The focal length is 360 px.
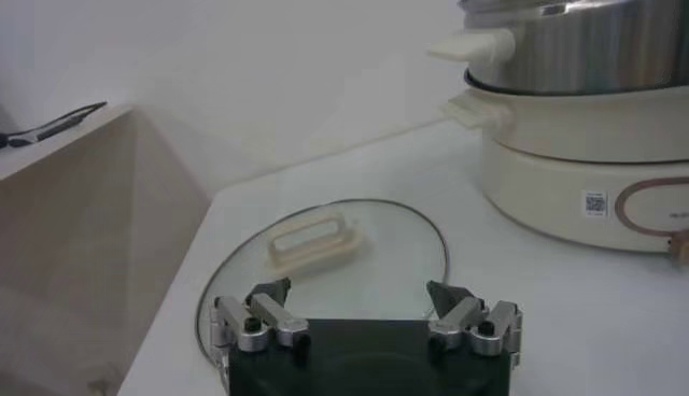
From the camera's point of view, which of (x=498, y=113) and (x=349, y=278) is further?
(x=349, y=278)

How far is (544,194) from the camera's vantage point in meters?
0.318

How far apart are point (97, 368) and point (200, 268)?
70.5 centimetres

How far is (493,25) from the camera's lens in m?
0.280

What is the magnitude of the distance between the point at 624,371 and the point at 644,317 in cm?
4.9

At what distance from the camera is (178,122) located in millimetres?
635

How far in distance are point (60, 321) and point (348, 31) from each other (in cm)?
90.0

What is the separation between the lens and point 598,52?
0.753ft

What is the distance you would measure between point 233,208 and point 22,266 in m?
0.526

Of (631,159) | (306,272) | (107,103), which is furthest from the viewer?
(107,103)

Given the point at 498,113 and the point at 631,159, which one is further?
the point at 498,113

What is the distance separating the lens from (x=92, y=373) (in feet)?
2.959

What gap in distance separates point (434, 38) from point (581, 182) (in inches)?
16.72

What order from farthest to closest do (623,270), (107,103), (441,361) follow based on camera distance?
(107,103)
(623,270)
(441,361)

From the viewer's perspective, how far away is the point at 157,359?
346mm

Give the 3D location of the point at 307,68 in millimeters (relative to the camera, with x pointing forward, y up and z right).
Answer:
(616, 228, -68)

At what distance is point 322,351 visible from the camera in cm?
13.7

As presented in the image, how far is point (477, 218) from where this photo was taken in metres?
0.401

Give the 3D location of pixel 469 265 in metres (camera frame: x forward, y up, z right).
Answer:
(0.345, -0.064, 0.121)

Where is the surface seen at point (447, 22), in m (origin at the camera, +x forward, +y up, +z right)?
(0.603, 0.303, 0.173)

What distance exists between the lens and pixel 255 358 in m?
0.133

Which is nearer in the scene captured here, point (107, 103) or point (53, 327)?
point (107, 103)

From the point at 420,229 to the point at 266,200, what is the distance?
0.929 ft
